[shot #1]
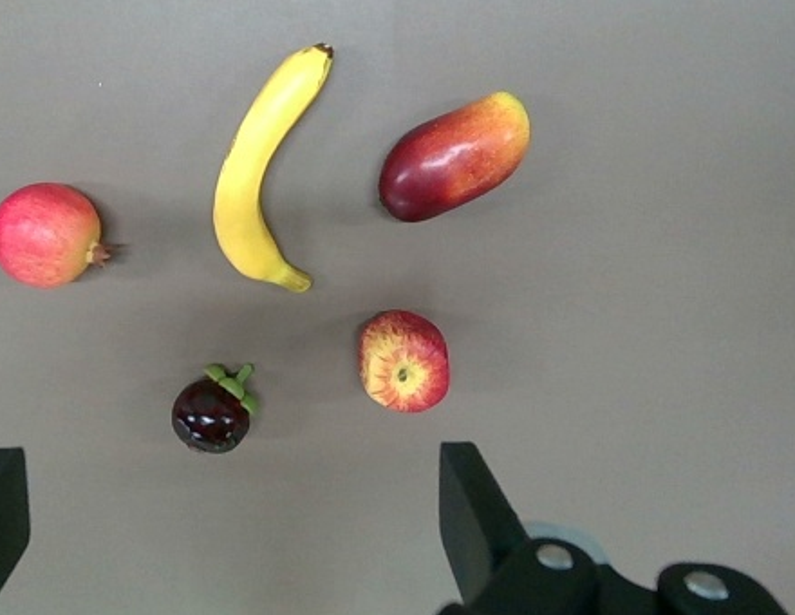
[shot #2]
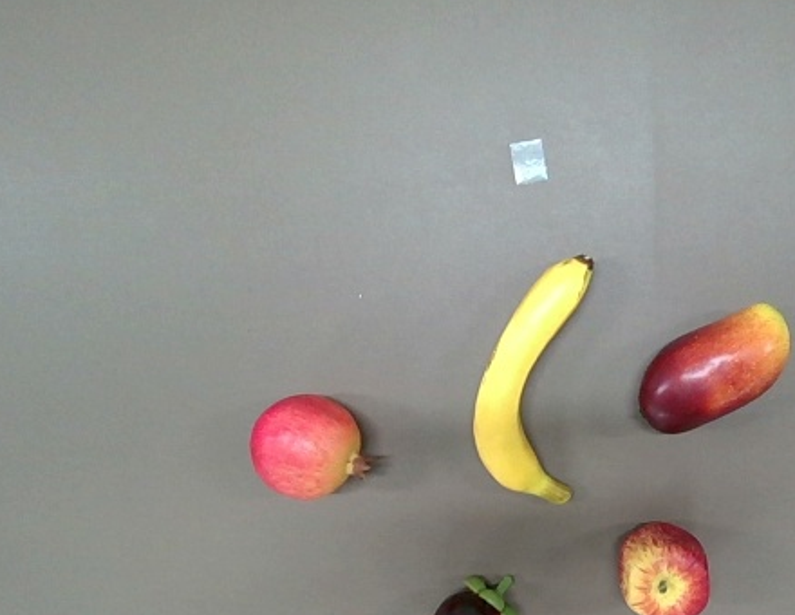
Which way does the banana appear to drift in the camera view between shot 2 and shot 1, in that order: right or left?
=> Left.
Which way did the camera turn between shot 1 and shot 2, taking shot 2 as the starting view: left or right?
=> Right.
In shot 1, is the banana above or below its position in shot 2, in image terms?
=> Above.
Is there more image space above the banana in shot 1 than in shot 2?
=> No.
